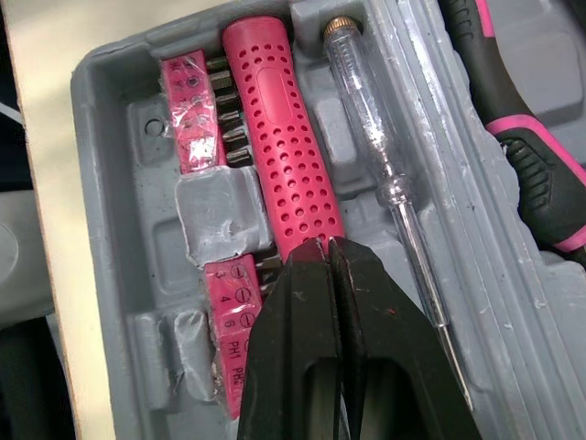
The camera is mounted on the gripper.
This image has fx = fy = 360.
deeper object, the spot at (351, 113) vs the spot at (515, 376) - the spot at (351, 113)
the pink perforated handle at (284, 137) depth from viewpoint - 11.7 cm
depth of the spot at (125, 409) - 11.1 cm
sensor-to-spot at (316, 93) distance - 13.1 cm
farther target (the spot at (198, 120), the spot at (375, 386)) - the spot at (198, 120)
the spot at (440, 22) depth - 11.6 cm
